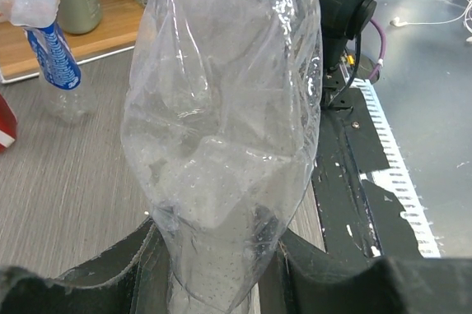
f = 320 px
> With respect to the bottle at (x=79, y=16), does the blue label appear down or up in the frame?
Down.
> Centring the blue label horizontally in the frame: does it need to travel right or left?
Right.
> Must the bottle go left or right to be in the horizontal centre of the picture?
Right.
